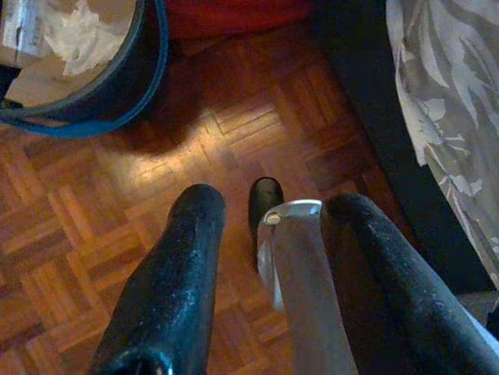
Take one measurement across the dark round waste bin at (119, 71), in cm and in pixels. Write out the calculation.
Physical size ≈ 23.2 cm
Opposite edges: (41, 134), (168, 33)
Size in the image = √((168 - 41)² + (134 - 33)²) = 162 px
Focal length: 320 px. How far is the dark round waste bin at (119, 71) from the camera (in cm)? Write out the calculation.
Distance = focal length · physical size / size in the image = 320 · 23.2 / 162 = 45.8 cm
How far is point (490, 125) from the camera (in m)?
0.347
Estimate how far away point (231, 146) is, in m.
0.641
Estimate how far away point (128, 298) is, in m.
0.059
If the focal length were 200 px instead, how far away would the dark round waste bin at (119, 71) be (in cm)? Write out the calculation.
Distance = focal length · physical size / size in the image = 200 · 23.2 / 162 = 28.6 cm
